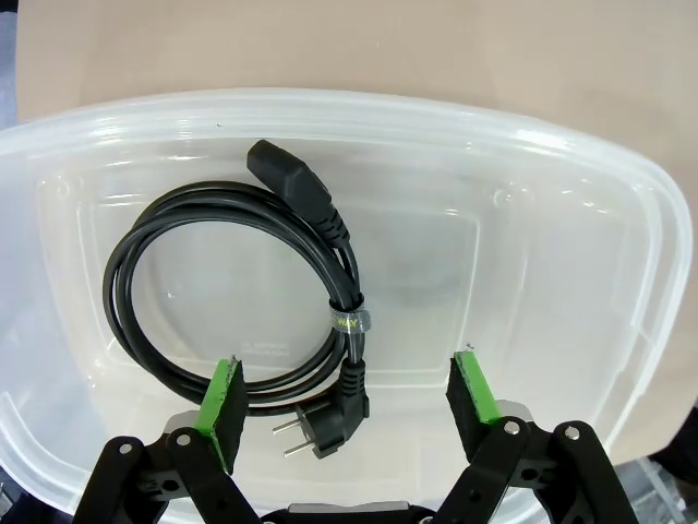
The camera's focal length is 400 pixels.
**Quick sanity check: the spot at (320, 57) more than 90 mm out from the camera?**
yes

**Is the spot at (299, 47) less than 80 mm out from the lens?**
no

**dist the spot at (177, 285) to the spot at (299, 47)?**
153 mm

